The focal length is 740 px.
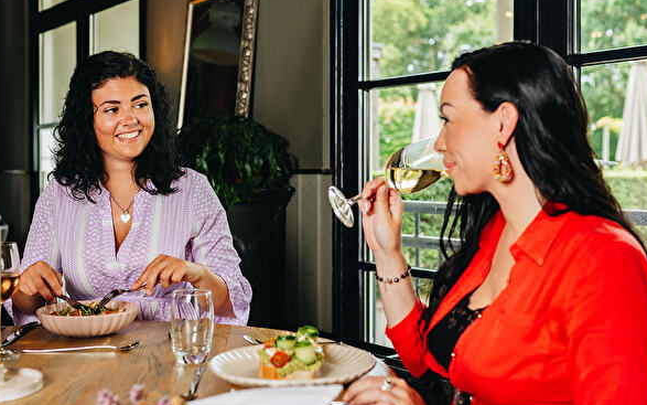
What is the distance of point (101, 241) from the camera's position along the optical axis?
2.15 meters

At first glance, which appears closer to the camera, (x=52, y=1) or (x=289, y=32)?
(x=289, y=32)

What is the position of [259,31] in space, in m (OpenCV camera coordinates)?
(-0.34, -0.91, 3.95)

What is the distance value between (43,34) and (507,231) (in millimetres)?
6859

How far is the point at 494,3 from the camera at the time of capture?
2.93 meters

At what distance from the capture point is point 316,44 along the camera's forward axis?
361 centimetres

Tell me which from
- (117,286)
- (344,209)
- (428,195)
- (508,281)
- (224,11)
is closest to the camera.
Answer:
(508,281)

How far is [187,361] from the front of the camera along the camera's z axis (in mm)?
1440

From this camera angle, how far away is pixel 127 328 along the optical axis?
1.77m

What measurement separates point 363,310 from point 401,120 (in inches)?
36.0

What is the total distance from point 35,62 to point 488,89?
22.9ft

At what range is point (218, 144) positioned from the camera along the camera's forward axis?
11.1 feet

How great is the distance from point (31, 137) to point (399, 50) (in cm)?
529

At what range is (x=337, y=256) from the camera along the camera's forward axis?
3543 millimetres

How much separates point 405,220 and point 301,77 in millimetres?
913

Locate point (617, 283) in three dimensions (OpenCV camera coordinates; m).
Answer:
(0.44, 0.12, 1.13)

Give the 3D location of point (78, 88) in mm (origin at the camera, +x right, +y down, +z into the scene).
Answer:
(-753, -349, 2264)

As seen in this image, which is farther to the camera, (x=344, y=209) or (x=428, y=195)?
(x=428, y=195)

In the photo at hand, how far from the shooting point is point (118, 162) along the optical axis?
227 centimetres

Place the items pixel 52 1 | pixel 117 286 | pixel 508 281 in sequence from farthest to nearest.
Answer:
pixel 52 1 > pixel 117 286 > pixel 508 281

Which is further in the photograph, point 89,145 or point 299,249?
point 299,249

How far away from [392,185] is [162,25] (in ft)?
11.5

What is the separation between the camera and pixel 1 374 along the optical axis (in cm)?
127
